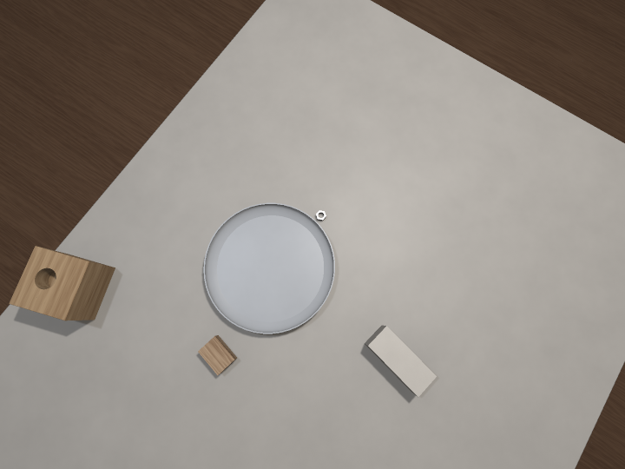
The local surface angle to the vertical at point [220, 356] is 90 degrees.
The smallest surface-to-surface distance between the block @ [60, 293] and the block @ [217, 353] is 149 millimetres.
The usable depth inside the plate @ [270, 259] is 13 millimetres.
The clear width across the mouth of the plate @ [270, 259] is 171 millimetres.
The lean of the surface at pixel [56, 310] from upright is 90 degrees.
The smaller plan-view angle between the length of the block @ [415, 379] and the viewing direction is 47 degrees.
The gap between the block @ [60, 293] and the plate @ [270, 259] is 125 millimetres.
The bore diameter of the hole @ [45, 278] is 25 millimetres.
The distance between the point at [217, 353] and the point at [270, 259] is 137 millimetres.
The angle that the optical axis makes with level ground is 78 degrees.
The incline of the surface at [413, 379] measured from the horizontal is 0 degrees.
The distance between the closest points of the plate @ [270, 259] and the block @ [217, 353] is 25 millimetres.
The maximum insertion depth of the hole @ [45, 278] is 24 millimetres.
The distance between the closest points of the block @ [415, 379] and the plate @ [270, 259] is 73 millimetres.
